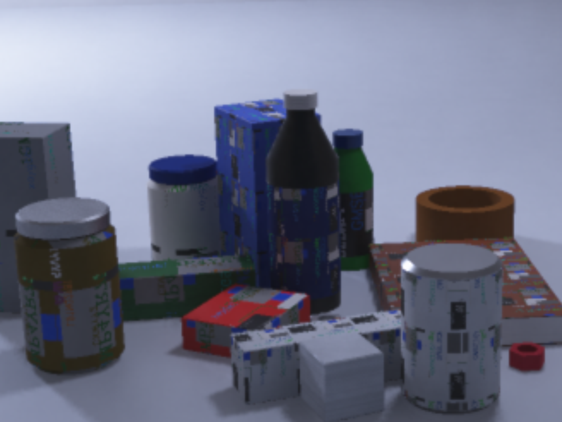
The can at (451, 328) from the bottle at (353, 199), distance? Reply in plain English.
331 millimeters or so.
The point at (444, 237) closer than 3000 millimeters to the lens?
Yes.
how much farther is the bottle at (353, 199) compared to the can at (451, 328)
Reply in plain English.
Something like 313 millimeters.
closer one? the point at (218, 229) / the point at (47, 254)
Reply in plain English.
That's the point at (47, 254).
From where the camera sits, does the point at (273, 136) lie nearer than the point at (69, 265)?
No.
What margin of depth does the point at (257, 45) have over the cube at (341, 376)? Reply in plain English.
It's 1810 millimeters deeper.
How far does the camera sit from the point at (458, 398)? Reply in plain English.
The depth is 849 millimeters.
